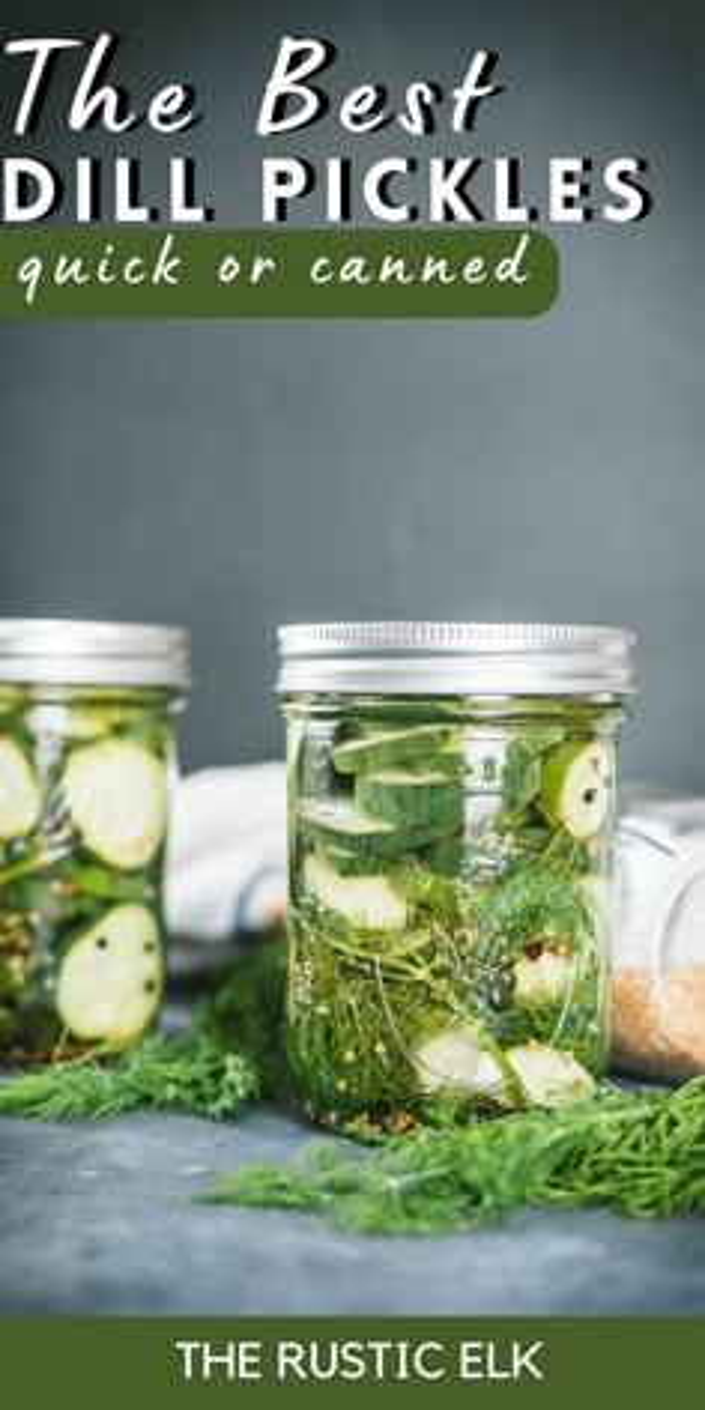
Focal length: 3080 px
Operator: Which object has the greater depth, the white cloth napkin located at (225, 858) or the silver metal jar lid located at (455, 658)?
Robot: The white cloth napkin.
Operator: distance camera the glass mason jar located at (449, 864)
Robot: Approx. 773 mm.
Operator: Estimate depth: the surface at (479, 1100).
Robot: Approx. 779 mm.
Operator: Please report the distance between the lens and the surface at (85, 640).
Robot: Approx. 866 mm.
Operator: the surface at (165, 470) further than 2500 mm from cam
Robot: No.
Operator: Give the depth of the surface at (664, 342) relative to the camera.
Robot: Approx. 1031 mm.
